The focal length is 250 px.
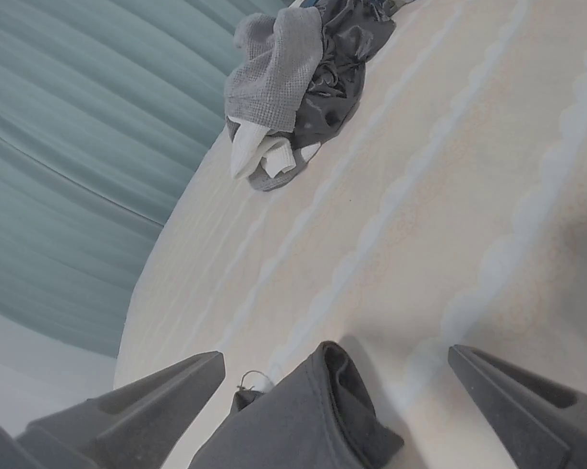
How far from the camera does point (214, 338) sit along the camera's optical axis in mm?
268

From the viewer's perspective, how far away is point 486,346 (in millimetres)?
77

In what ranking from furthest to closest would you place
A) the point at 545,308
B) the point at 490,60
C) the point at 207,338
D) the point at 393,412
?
1. the point at 207,338
2. the point at 490,60
3. the point at 393,412
4. the point at 545,308

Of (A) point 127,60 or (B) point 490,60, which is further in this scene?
(A) point 127,60

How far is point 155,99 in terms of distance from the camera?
1.199 m

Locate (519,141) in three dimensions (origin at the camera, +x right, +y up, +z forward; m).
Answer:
(0.115, 0.048, 0.092)

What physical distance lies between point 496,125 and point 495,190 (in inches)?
1.77

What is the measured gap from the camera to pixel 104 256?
1.564 metres

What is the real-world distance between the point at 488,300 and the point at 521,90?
0.127 metres

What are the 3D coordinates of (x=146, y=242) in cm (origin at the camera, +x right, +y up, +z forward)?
(-101.2, -5.5, 161.7)

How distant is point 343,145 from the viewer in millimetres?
222

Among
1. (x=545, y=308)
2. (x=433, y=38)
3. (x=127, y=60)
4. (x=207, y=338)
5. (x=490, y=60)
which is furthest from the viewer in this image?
(x=127, y=60)

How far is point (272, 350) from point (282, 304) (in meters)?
0.036

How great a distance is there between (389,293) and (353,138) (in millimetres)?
149

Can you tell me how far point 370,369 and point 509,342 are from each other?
0.069 m

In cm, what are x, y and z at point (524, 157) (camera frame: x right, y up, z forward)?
(11.3, 3.8, 8.8)

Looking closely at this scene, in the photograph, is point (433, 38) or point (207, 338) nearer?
point (433, 38)

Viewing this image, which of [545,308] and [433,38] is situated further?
[433,38]

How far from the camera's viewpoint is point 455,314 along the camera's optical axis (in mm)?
94

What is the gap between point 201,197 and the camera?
695 mm

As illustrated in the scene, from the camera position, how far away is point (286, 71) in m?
0.209

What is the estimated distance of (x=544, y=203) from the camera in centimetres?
7.5

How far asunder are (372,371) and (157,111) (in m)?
1.573
